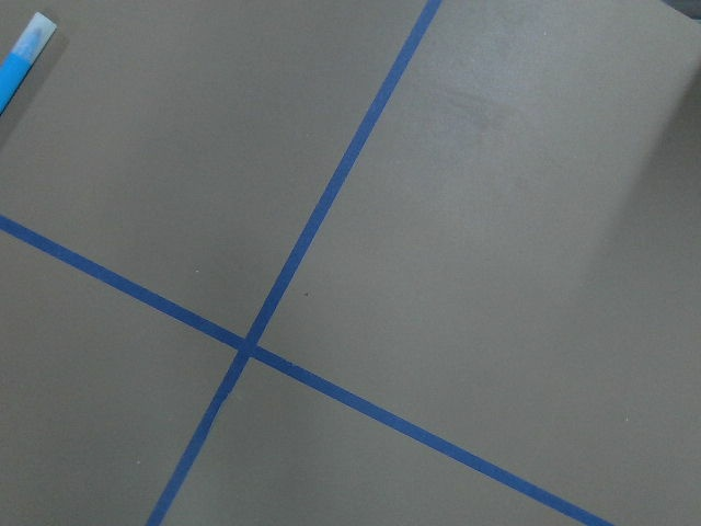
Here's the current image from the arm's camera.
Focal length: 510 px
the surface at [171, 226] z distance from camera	15.2 inches
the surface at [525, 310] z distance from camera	15.9 inches
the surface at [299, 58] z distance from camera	15.4 inches
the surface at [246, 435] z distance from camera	15.4 inches
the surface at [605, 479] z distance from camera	16.1 inches
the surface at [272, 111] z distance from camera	15.4 inches
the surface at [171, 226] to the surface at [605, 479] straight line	15.7 inches
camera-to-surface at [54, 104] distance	15.0 inches
